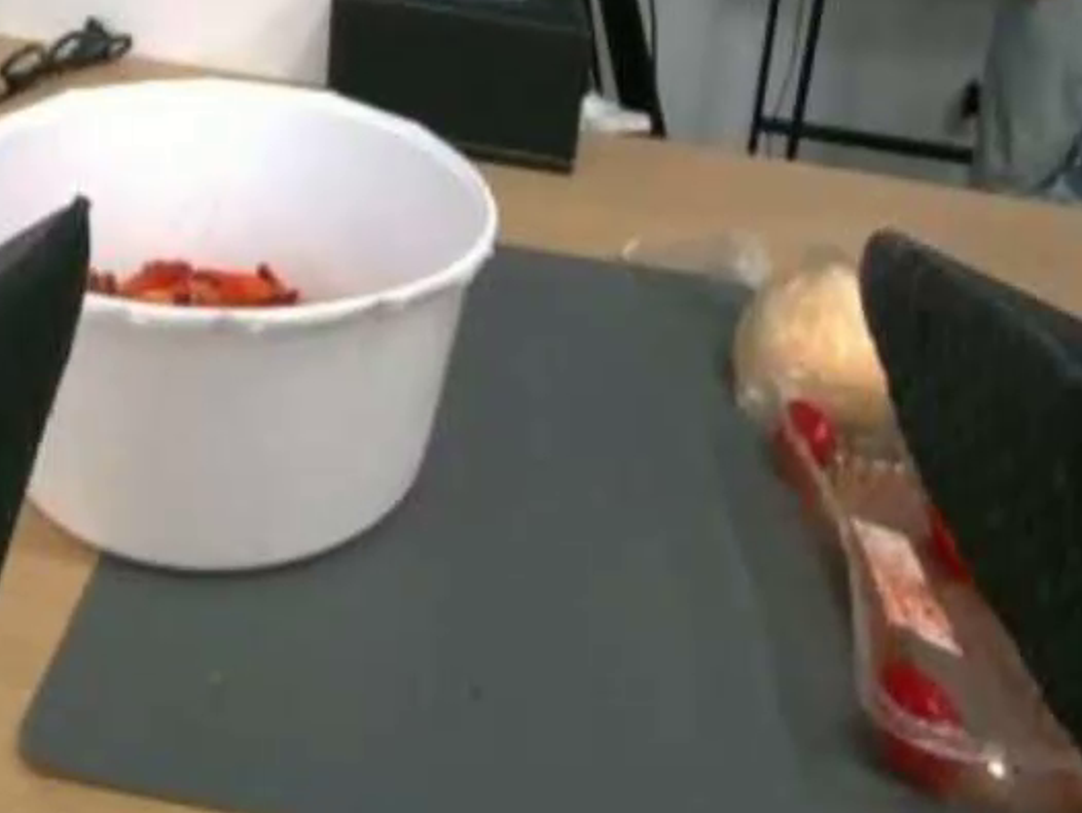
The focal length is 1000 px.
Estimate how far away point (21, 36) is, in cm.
92.3
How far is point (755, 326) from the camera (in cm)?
52.1
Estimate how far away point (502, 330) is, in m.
0.556
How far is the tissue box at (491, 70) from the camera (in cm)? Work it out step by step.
Actual span ≈ 19.4 cm
Opposite edges: (329, 34), (582, 91)
Span in pixels = √((582 - 329)² + (91 - 34)²) = 259 px
Depth = focal length · actual span / span in pixels = 1000 · 19.4 / 259 = 74.9 cm
